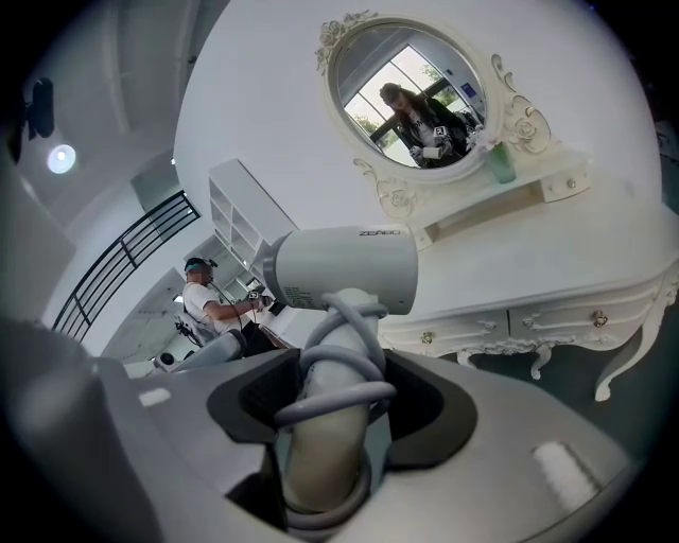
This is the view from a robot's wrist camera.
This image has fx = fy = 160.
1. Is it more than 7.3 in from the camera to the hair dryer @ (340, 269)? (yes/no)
No.
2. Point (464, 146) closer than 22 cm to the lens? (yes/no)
No.
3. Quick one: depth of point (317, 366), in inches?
3.3 in.
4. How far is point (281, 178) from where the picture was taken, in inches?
33.4 in.
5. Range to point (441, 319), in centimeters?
31.4 cm.
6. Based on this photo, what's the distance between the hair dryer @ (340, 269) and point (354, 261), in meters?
0.012 m.
